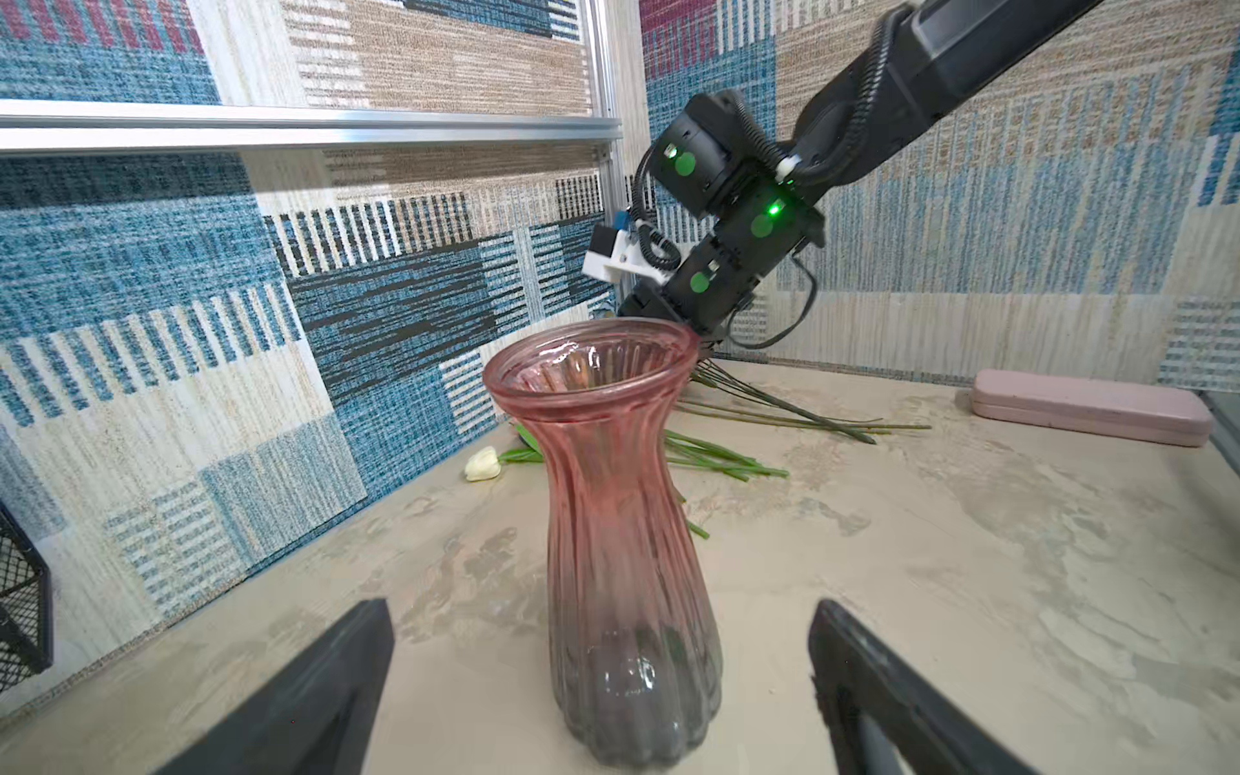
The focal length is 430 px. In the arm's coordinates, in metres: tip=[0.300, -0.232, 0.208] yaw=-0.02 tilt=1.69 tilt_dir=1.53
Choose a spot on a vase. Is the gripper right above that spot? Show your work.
Vase: pixel (639, 684)
Spot straight below the gripper: below the picture
Offset right in the picture: about 0.002 m
Offset up in the picture: about 0.084 m
Picture right, in the arm's axes = (cos(yaw), sin(yaw)) = (cos(-0.02), sin(-0.02)) = (1.000, -0.020)
Picture up, in the arm's axes = (-sin(yaw), cos(yaw)) = (0.020, 1.000)
Move = offset right * picture right + offset up * picture up = 0.002 * (1.000, -0.020) + 0.084 * (0.020, 1.000) = (0.004, 0.084) m
Target = tip + move = (0.300, -0.232) + (0.004, 0.084) = (0.304, -0.148) m
Length of the move = sqrt(0.004^2 + 0.084^2) = 0.084 m
Lined up (within 0.02 m)? 0.084 >= 0.02, so no
